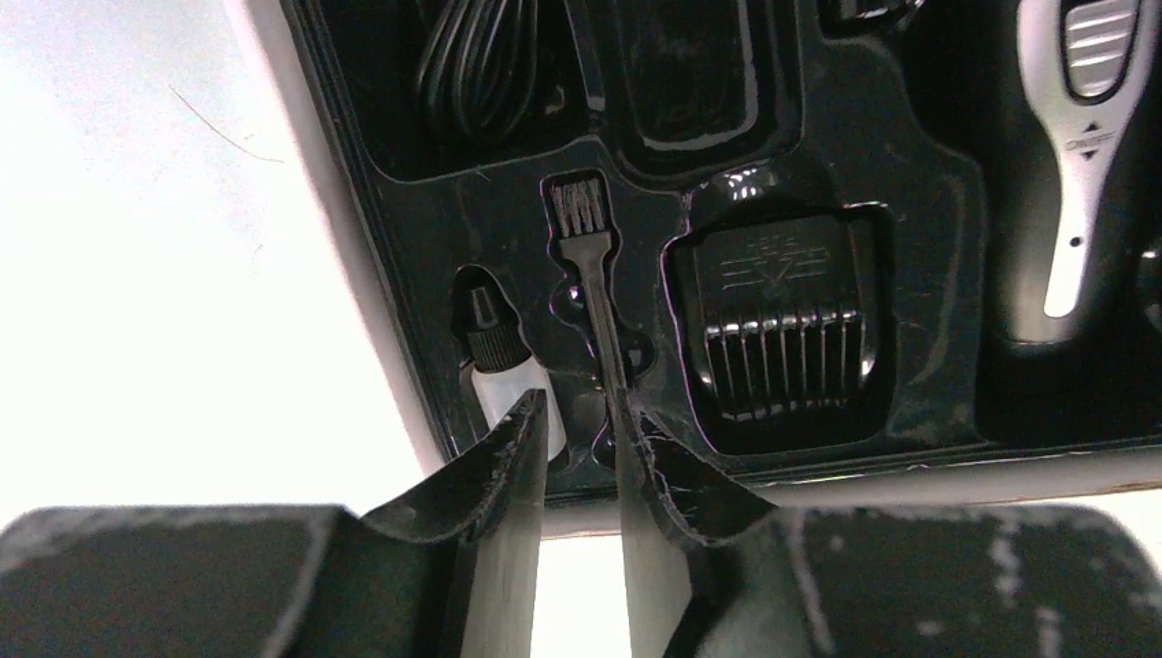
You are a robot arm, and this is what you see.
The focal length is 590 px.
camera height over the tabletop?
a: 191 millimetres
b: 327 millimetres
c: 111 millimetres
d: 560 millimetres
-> a
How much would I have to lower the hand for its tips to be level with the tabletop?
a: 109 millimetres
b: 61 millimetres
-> b
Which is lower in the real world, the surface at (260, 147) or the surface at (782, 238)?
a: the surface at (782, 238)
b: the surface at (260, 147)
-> b
